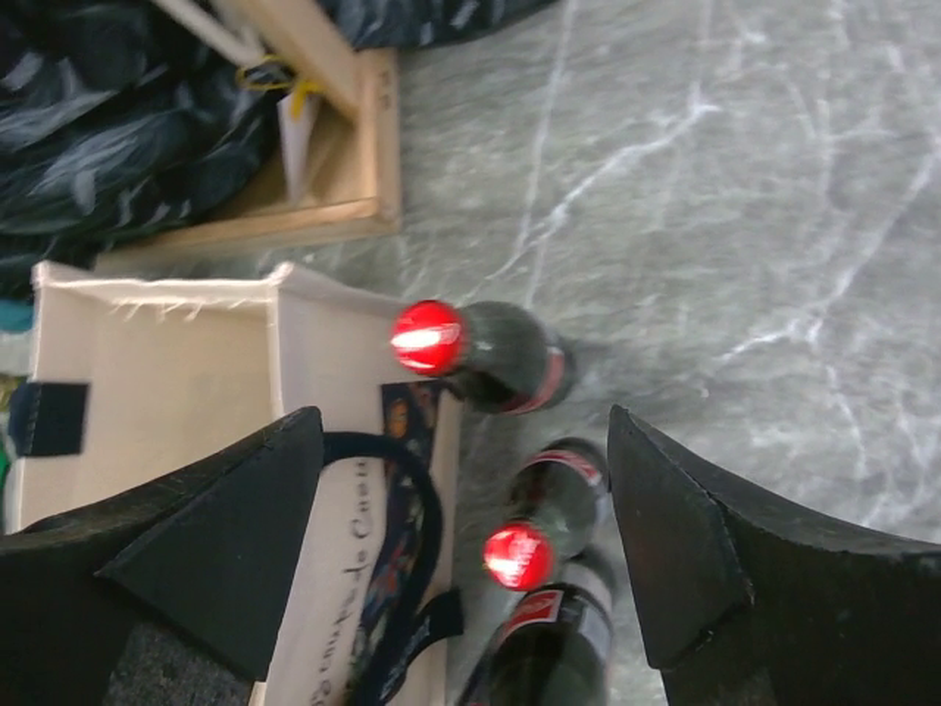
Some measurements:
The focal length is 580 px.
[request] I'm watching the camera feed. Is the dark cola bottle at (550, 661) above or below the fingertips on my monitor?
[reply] below
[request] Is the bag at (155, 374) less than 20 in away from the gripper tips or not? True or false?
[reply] true
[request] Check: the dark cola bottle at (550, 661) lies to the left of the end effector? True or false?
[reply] false
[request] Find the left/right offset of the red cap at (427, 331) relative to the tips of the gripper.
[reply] 0.6 in to the left
